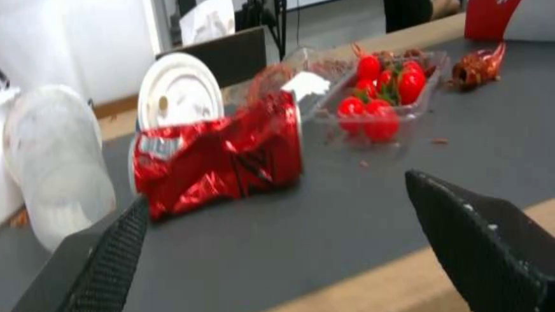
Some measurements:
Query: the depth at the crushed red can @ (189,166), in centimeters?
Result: 24.3 centimeters from the camera.
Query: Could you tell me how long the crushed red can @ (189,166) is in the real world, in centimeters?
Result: I make the crushed red can @ (189,166) about 12.6 centimeters.
